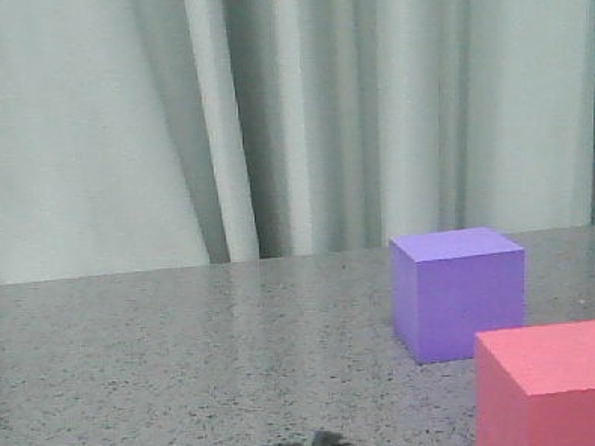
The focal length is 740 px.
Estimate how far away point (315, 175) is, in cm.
64.4
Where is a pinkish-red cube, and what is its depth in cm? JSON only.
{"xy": [591, 409], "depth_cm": 23.9}
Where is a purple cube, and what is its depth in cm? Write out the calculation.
Pixel: (457, 279)
Edge pixels: (392, 298), (523, 291)
Size in pixels = √((523 − 392)² + (298 − 291)²) = 131 px
Real size ≈ 7.7 cm
Distance = focal length × real size ÷ size in pixels = 740 × 7.7 ÷ 131 = 43.5 cm
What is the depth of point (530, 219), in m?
0.68
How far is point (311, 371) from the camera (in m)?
0.41
